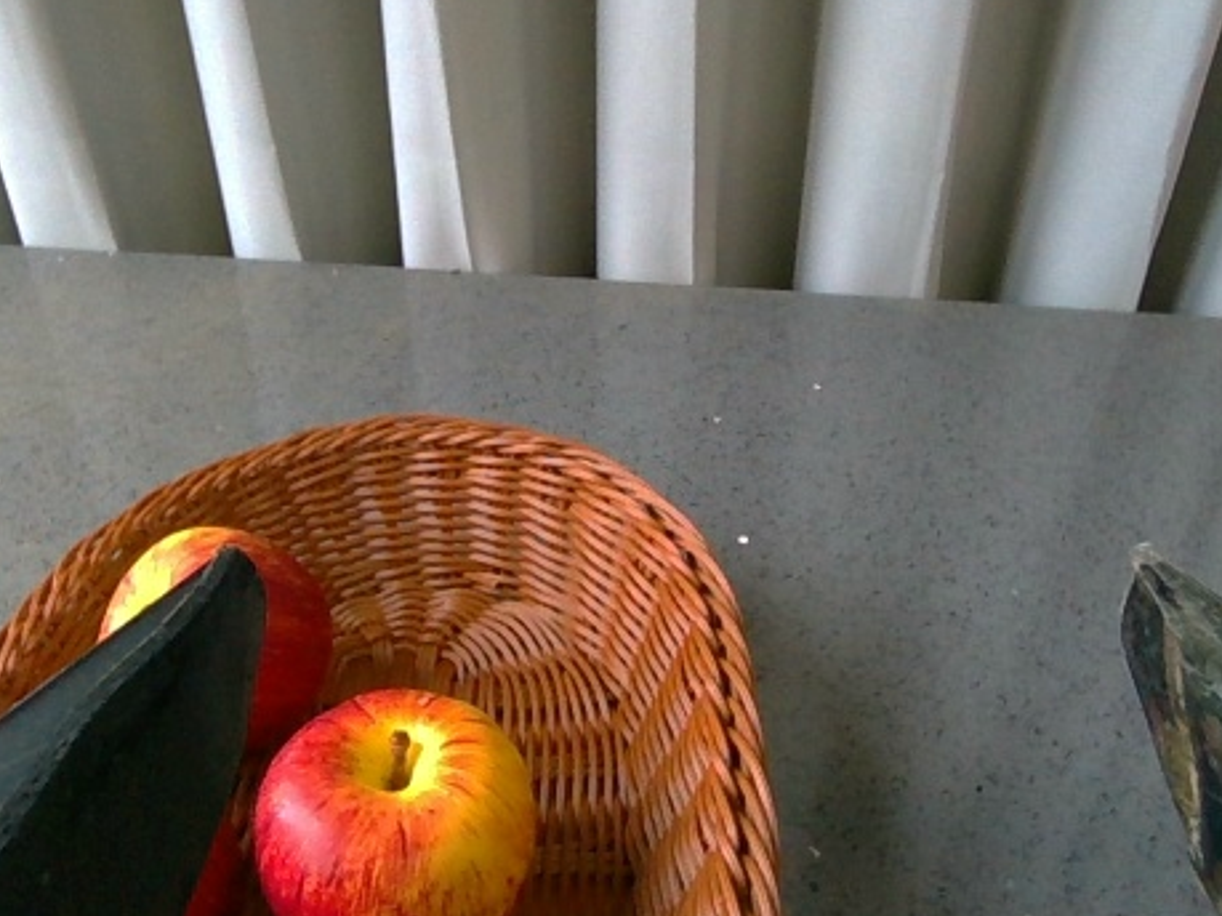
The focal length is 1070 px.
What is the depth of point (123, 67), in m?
0.68
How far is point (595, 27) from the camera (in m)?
0.64
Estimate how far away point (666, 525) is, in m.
0.37
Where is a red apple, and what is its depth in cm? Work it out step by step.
Location: (395, 808)
Opposite edges: (261, 784), (522, 877)
Apparent span = sqrt((522 - 261)^2 + (877 - 784)^2) = 277 px
Physical span ≈ 7.1 cm
Depth = focal length * physical span / apparent span = 1070 * 7.1 / 277 = 27.4 cm
